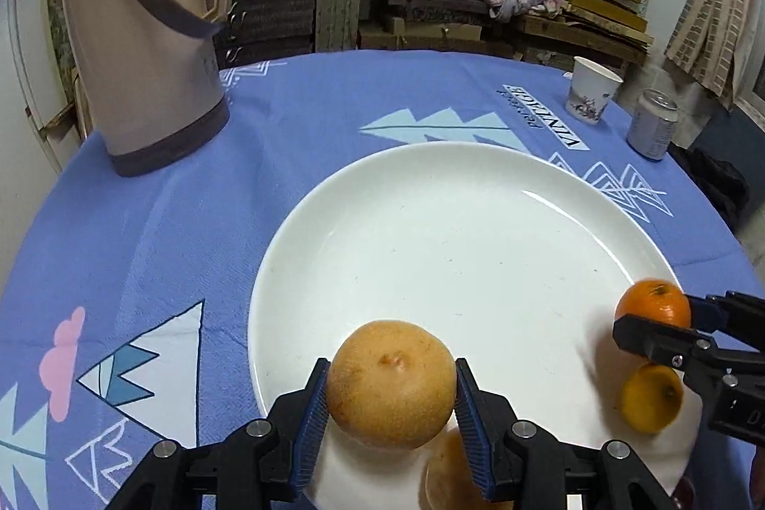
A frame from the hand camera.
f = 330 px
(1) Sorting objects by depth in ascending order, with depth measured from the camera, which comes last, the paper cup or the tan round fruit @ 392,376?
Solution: the paper cup
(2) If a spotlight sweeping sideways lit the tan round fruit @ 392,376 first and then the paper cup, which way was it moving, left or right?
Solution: right
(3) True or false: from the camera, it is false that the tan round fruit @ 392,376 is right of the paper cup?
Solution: true
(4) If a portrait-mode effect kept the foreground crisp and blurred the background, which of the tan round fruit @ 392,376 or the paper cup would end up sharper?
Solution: the tan round fruit
